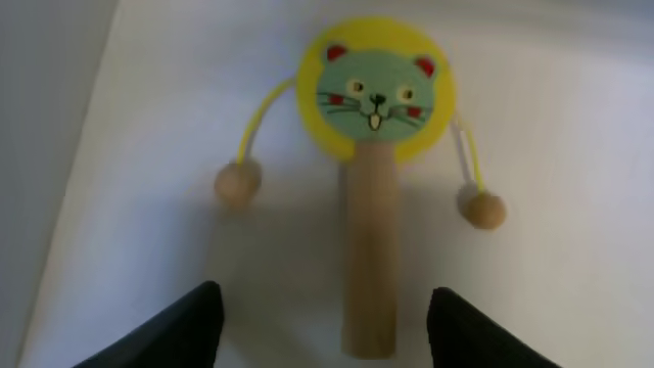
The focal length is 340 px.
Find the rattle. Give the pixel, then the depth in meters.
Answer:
(370, 184), 0.099 meters

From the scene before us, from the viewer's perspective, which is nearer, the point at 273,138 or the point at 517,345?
the point at 517,345

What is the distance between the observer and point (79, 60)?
0.100 m

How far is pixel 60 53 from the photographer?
9.3cm

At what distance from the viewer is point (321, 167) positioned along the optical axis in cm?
10.6

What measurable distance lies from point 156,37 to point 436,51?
0.304ft

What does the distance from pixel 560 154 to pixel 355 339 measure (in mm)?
93

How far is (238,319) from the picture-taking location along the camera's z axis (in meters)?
0.098

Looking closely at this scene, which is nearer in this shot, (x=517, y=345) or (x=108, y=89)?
(x=517, y=345)

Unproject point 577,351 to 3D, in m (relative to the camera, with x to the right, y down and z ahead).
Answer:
(0.081, 0.052, 0.106)

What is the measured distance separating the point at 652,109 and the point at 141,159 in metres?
0.176

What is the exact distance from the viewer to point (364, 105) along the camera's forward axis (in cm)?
10.6

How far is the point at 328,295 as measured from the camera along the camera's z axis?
0.101 metres

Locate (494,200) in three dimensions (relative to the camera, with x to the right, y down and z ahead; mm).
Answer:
(54, 4, 106)

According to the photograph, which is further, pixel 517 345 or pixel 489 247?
pixel 489 247

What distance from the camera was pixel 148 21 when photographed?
0.107m

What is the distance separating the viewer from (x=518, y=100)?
0.115 m

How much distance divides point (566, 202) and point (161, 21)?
0.481 ft
